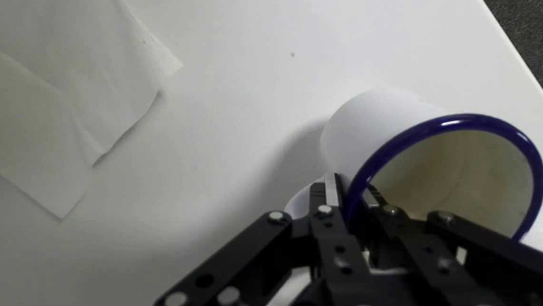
Query: Length of the straight line joining point (132,147) and point (506,45) in cm? Number only.
Result: 27.8
Query: I'd like to know which is nearer the camera: point (72,149) or point (21,259).
Result: point (72,149)
Query: Judge whether point (171,81) lies more than 45 centimeters away from the camera. Yes or no?
Result: no
Query: Which one is farther, camera-wise: point (132,147) or point (257,7)?
Result: point (132,147)
